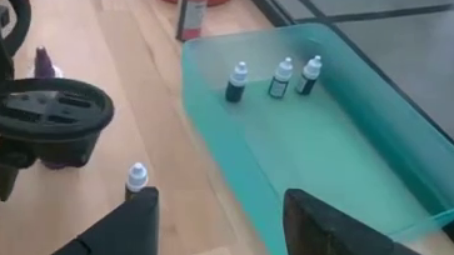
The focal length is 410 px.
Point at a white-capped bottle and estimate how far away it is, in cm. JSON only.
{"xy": [312, 71], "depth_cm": 46.0}
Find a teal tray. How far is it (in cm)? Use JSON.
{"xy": [342, 144], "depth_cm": 43.6}
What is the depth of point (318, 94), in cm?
48.7
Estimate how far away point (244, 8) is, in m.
0.606
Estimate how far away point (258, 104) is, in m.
0.464
